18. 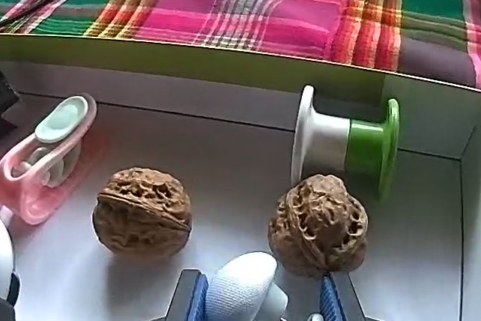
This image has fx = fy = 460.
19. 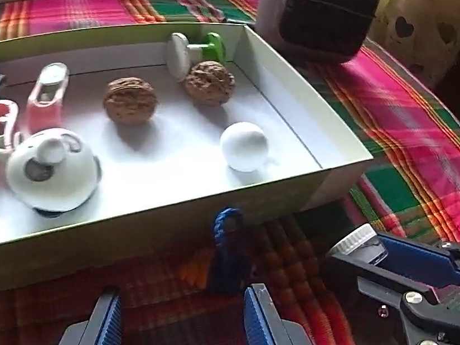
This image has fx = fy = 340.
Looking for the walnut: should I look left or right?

left

